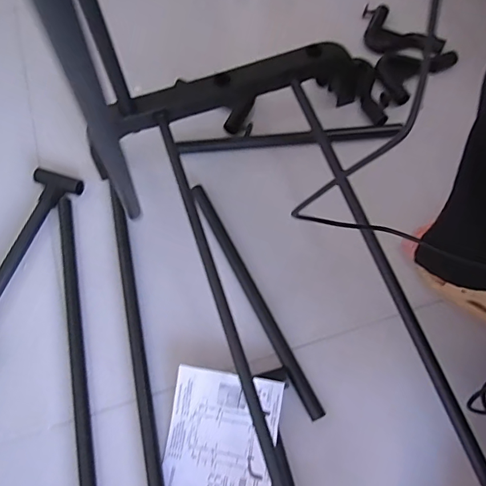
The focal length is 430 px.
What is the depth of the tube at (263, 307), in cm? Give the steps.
Opposite edges: (194, 187), (320, 419)
True size ≈ 37.6 cm
Apparent size = √((320 − 194)² + (419 − 187)²) = 264 px
Distance = focal length × true size ÷ apparent size = 430 × 37.6 ÷ 264 = 61.2 cm
